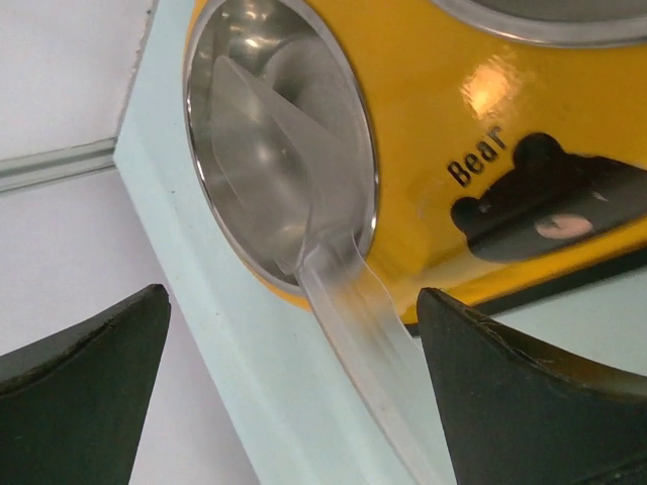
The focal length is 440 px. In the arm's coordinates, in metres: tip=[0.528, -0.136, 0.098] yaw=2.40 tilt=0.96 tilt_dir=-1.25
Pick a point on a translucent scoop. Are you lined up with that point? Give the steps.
Translucent scoop: at (333, 272)
Where the gripper would land if it went straight down: (341, 271)
Error right in the image: about -0.003 m
Error up in the image: about -0.001 m
Image right, in the arm's axes = (cos(yaw), sin(yaw)) = (cos(2.40), sin(2.40)) = (-0.737, 0.675)
Image up, in the arm's axes = (-sin(yaw), cos(yaw)) = (-0.675, -0.737)
Move = error right * image right + error up * image up = -0.003 * (-0.737, 0.675) + (-0.001) * (-0.675, -0.737) = (0.003, -0.001) m
New position = tip + move = (0.528, -0.136) + (0.003, -0.001) = (0.531, -0.137) m
Distance to move = sqrt(0.003^2 + (-0.001)^2) = 0.003 m
Lined up (within 0.02 m)? 0.003 < 0.02, so yes
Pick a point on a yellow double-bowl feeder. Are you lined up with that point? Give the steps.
Yellow double-bowl feeder: at (509, 120)
Where the gripper would land if it went straight down: (341, 271)
Error right in the image: about 0.046 m
Error up in the image: about 0.061 m
Image right, in the arm's axes = (cos(yaw), sin(yaw)) = (cos(2.40), sin(2.40)) = (-0.737, 0.675)
Image up, in the arm's axes = (-sin(yaw), cos(yaw)) = (-0.675, -0.737)
Move = error right * image right + error up * image up = 0.046 * (-0.737, 0.675) + 0.061 * (-0.675, -0.737) = (-0.075, -0.014) m
New position = tip + move = (0.528, -0.136) + (-0.075, -0.014) = (0.453, -0.150) m
Distance to move = sqrt((-0.075)^2 + (-0.014)^2) = 0.076 m
Lined up (within 0.02 m)? 0.076 >= 0.02, so no
